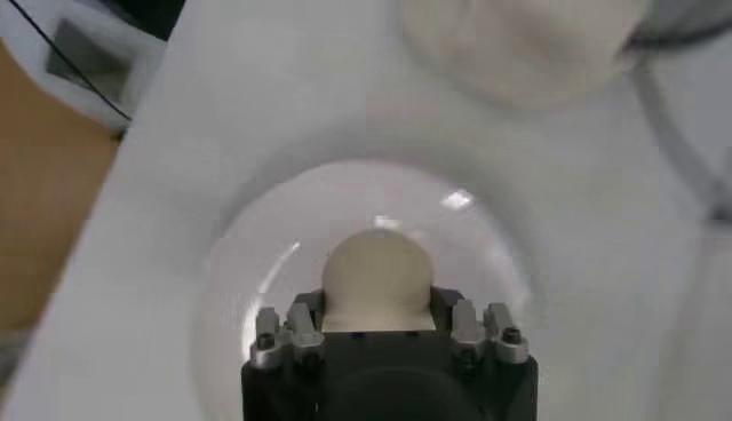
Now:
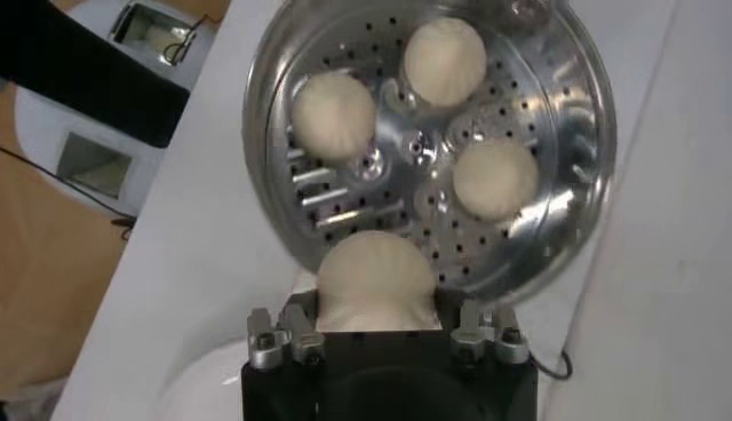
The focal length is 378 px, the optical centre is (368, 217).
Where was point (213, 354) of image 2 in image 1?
[294, 182]
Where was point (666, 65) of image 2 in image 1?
out of view
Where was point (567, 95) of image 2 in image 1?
out of view
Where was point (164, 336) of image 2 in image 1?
[220, 169]
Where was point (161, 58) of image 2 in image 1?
out of view
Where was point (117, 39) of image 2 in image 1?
out of view
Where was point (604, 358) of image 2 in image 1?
out of view
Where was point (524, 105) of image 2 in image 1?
out of view
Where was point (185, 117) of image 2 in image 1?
out of view
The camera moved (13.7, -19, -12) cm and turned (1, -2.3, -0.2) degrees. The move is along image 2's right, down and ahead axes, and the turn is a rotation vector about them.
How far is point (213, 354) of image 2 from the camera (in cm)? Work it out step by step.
Match in image 1: (294, 182)
Lens distortion: small
Without the rotation = (294, 182) rotated by (-1, 2.3, 0.2) degrees = (310, 189)
Shift in y = 189 - 354 = -165 px
Pixels from centre = 189 - 217 = -28 px
Depth = (focal length · move down - pixels from centre · move ahead) / shift = (378 · (-19) - (-28) · (-12)) / (-165) = (-7182 - 336) / (-165) = -7518 / (-165) = 45.6 cm
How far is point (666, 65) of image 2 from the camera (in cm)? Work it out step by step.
Match in image 1: out of view, so can't triangulate
Depth by eye ≈ 55.6 cm
